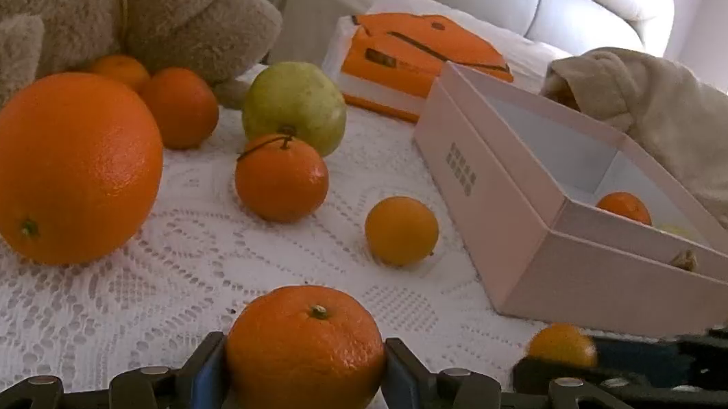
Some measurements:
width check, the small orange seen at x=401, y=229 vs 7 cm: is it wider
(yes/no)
No.

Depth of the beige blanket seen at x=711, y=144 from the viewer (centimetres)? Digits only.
34.2

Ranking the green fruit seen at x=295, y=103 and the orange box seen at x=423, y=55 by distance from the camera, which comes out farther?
orange box

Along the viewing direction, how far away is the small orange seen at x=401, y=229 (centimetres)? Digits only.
23.0

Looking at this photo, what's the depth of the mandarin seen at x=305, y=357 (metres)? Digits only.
0.125

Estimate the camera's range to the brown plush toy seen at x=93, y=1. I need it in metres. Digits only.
0.247

